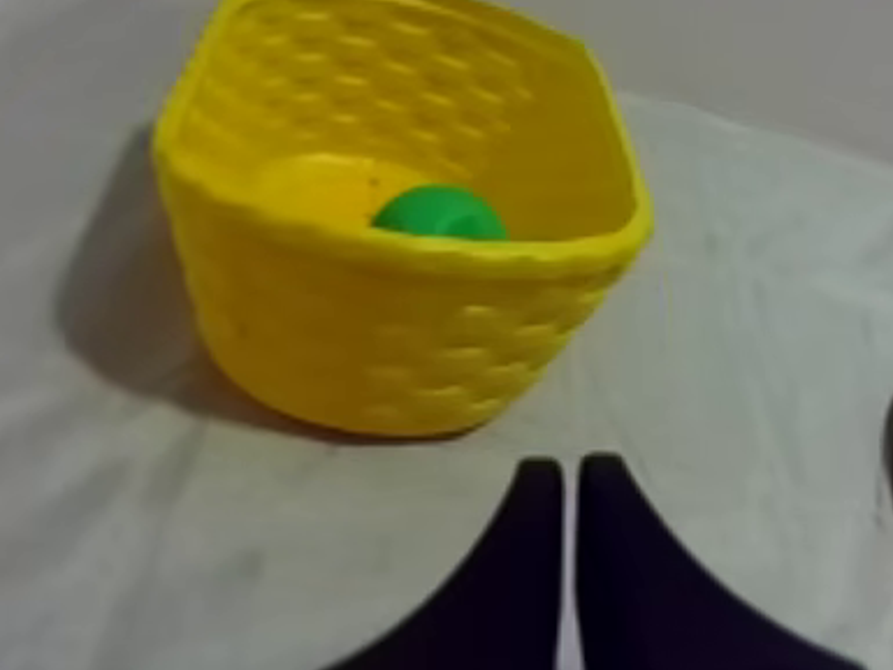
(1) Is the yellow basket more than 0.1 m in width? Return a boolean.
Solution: True
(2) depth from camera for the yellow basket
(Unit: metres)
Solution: 0.488 m.
